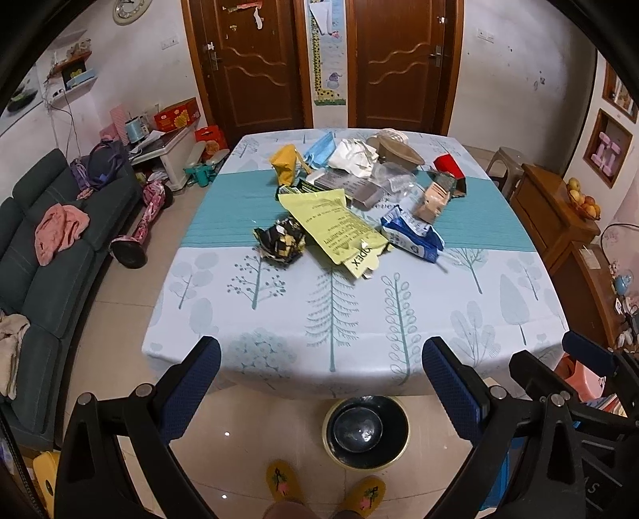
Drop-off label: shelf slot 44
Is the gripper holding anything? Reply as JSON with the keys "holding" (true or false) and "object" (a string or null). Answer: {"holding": false, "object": null}
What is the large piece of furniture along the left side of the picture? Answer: A dark sofa
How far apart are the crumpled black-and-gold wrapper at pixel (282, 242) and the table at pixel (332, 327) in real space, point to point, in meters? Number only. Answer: 0.121
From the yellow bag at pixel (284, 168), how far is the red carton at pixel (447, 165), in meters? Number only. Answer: 0.322
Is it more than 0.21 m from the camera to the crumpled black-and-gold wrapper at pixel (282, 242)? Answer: Yes.
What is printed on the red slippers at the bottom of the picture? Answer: The slippers are yellow, with a pink and green design.
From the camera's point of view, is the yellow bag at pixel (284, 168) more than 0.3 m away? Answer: Yes.
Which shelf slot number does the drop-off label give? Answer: Slot 44
